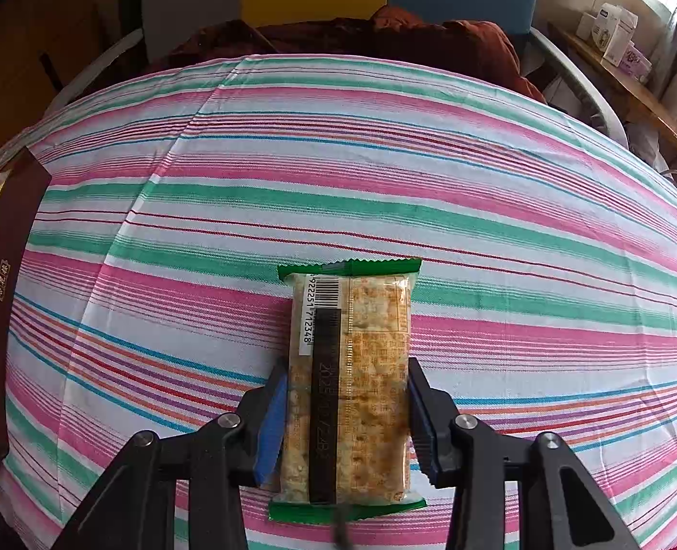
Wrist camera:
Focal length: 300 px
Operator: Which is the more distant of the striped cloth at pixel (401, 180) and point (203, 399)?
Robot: the striped cloth at pixel (401, 180)
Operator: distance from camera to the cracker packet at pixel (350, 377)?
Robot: around 9.9 cm
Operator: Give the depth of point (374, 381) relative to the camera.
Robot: around 9.8 cm
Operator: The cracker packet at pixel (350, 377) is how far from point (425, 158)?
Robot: around 14.1 cm
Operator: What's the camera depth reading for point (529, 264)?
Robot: around 14.1 cm
